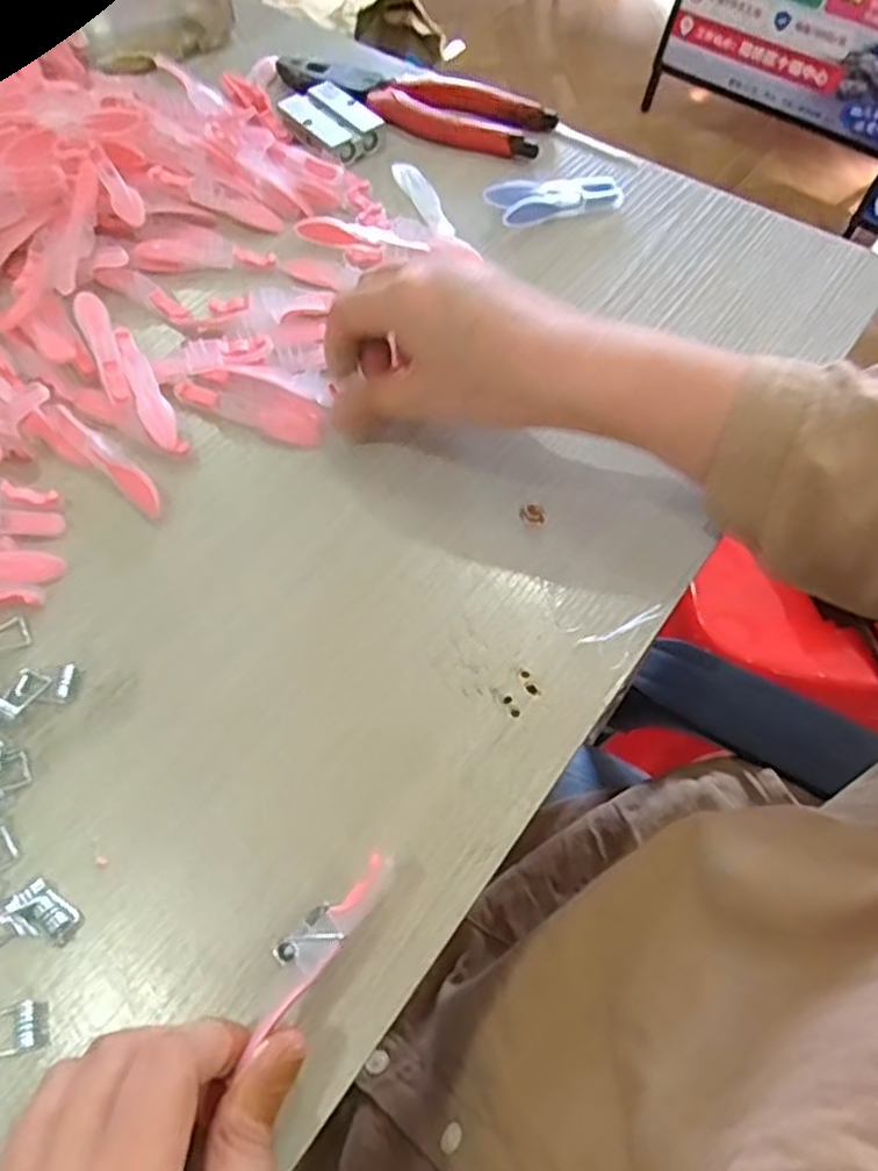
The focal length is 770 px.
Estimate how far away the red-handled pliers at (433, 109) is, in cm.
49.4
